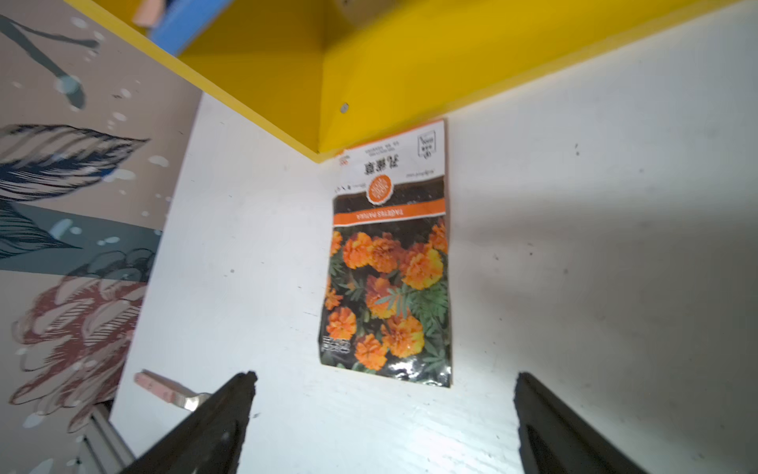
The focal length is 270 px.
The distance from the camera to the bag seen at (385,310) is 19.3 centimetres.
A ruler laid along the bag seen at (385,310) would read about 17.1 centimetres.
